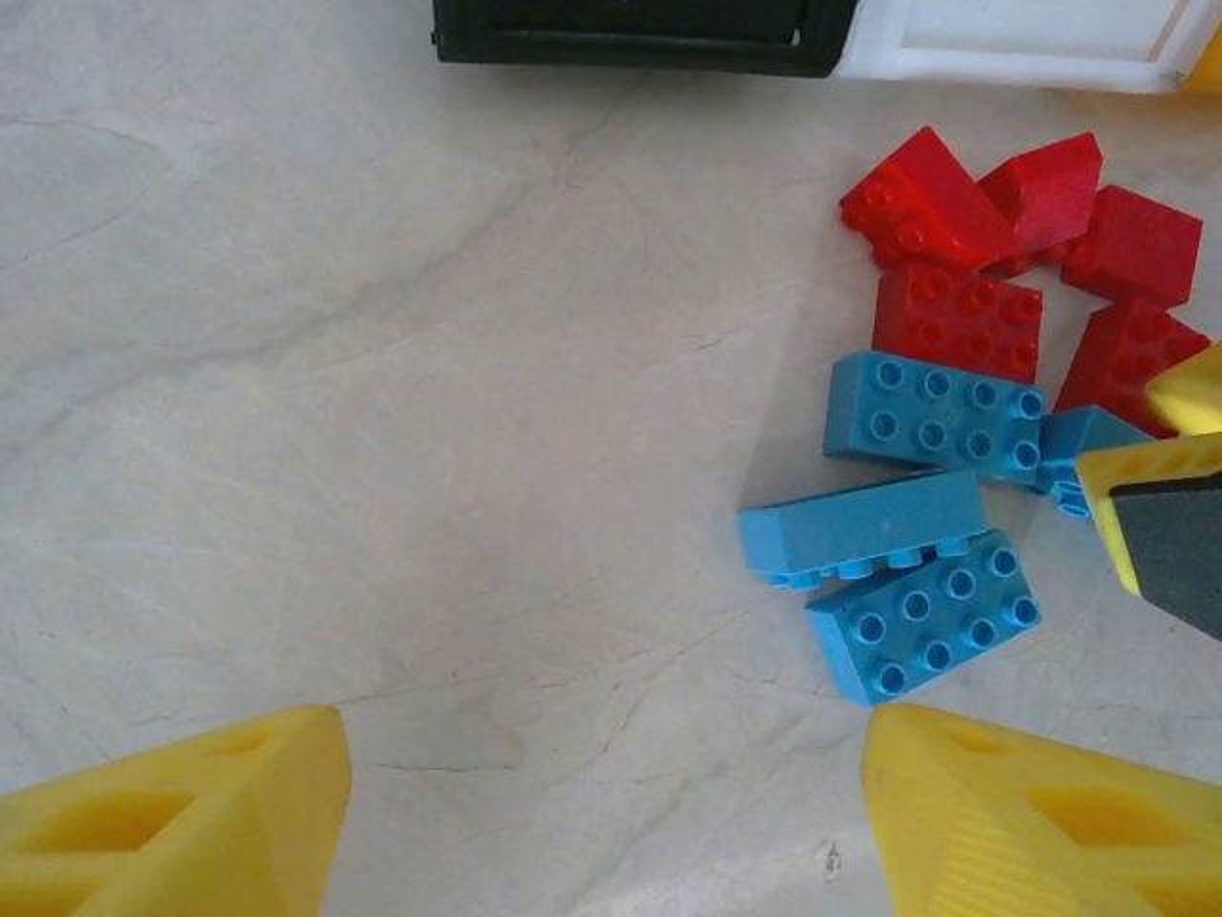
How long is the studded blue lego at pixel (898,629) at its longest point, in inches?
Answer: 2.6 inches
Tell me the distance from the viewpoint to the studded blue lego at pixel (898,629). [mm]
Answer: 221 millimeters
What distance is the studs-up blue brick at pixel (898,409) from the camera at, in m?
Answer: 0.229 meters
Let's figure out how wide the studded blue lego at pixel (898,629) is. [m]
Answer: 0.031 meters
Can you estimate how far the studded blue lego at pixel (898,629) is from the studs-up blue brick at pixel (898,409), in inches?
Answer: 2.6 inches
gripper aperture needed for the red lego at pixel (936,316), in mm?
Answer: 30 millimeters
